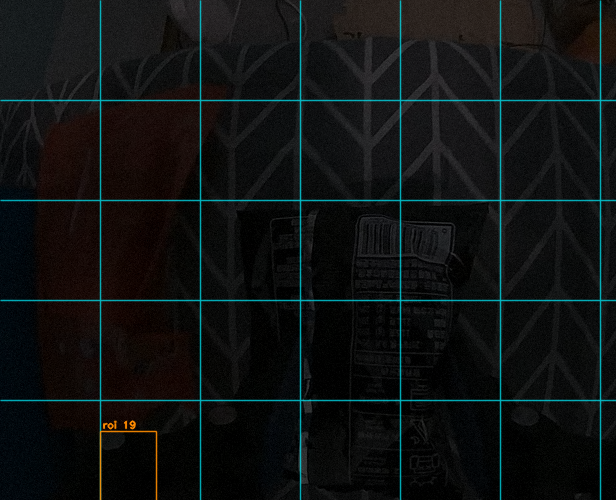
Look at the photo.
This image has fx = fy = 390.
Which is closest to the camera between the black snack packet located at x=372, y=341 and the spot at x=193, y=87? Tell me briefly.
The nearer one is the black snack packet located at x=372, y=341.
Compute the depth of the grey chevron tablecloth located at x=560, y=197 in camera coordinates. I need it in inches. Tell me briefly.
The depth is 5.2 in.
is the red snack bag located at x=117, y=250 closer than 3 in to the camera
No
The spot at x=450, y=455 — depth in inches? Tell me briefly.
The spot at x=450, y=455 sits about 3.9 in away.
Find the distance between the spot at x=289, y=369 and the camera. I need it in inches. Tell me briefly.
3.9 in.
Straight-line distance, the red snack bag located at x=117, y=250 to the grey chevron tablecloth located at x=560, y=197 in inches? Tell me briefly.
Estimated: 6.9 in.
